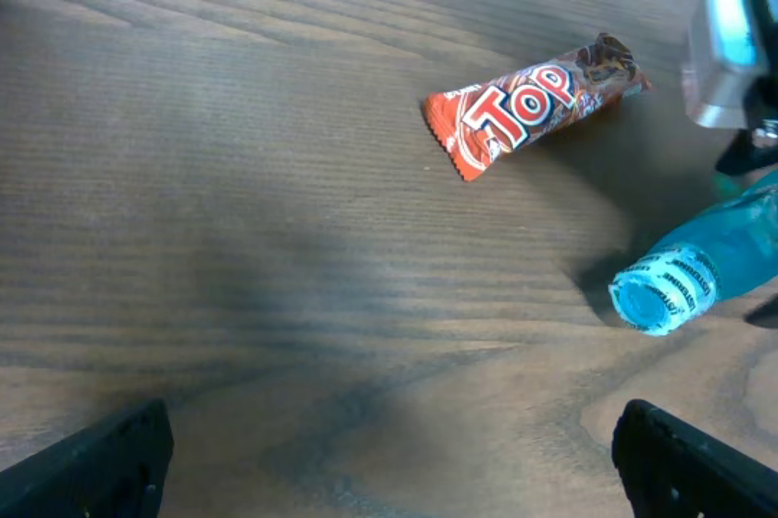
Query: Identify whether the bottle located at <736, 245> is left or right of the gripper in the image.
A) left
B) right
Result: B
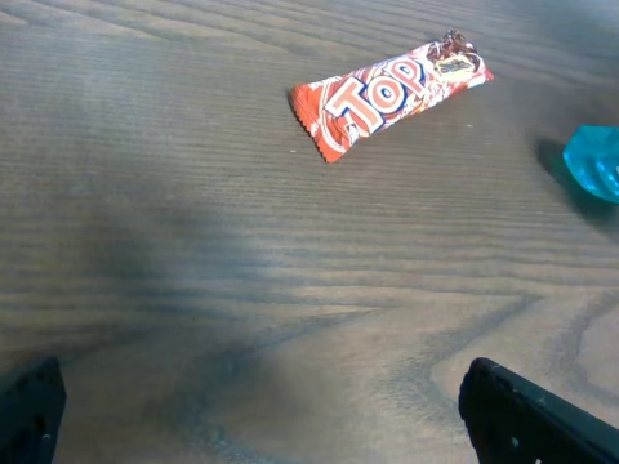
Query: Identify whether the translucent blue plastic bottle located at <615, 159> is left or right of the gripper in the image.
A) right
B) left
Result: A
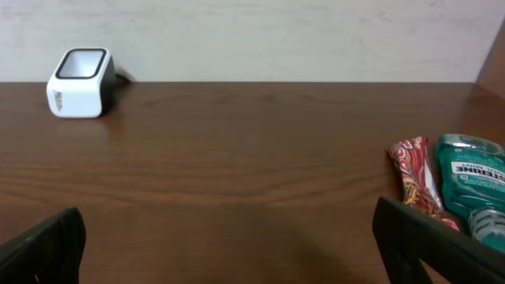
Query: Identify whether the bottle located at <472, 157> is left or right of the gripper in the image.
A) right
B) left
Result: A
